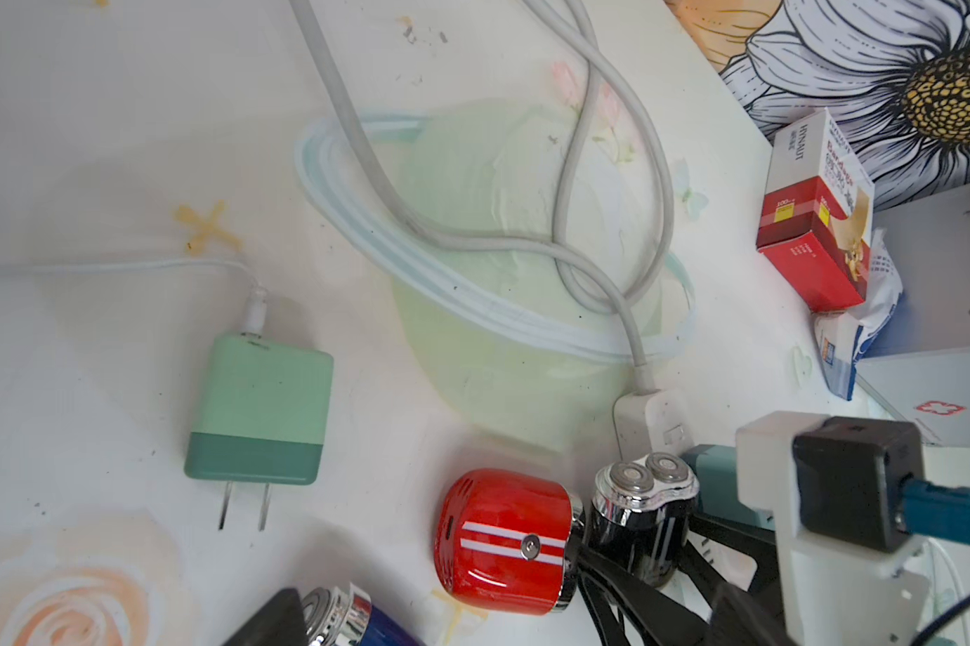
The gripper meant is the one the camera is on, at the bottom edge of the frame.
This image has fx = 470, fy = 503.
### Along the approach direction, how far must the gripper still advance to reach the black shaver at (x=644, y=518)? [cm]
10.4

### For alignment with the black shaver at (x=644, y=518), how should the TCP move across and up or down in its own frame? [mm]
right 62 / down 80

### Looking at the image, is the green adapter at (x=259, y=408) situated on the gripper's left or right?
left

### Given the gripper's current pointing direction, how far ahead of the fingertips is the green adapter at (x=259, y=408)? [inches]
2.9

